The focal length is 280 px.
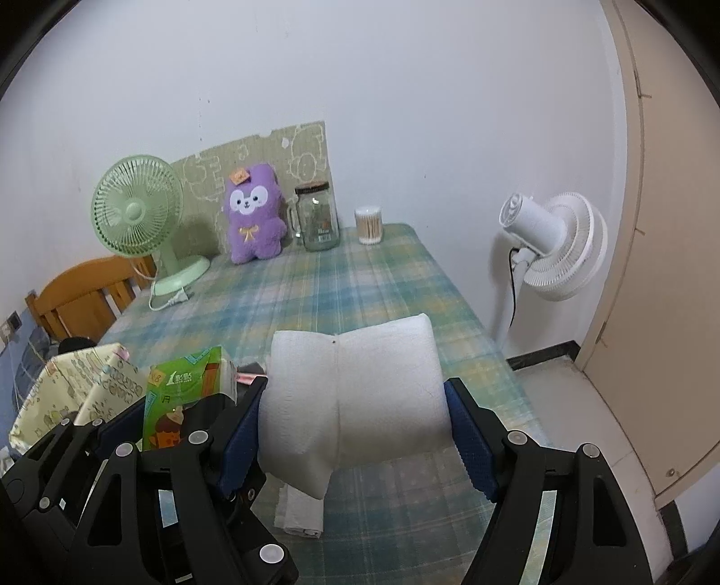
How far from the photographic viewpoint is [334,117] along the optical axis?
1.691 ft

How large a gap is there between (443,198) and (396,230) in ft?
0.53

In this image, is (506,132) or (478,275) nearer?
(506,132)

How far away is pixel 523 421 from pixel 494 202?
0.64 metres

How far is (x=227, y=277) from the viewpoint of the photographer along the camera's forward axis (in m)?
0.53

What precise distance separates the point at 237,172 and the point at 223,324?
374 millimetres

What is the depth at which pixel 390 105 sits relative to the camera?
50.7 cm

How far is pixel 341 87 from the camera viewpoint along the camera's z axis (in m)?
0.47

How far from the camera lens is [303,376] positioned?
111 millimetres

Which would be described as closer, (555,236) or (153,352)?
(153,352)

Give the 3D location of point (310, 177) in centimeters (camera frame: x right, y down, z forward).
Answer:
(-11.1, -31.0, 59.1)

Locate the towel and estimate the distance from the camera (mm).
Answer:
(355, 396), 104 mm

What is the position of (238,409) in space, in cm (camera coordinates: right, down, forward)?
(-4.3, 3.6, 8.8)

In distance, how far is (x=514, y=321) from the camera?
91.4 cm

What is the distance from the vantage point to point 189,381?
11.6cm

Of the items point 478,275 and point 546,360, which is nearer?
point 478,275

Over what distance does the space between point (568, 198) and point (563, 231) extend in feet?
0.35

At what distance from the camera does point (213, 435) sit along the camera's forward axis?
0.07 meters
